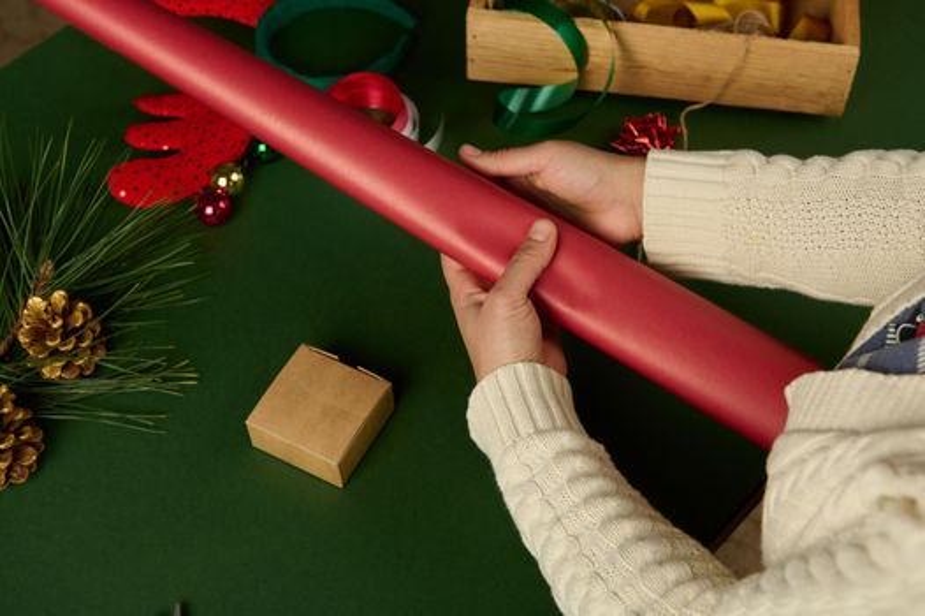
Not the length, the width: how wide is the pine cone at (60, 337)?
7.6 cm

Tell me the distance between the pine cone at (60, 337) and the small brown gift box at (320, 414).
21.9 cm

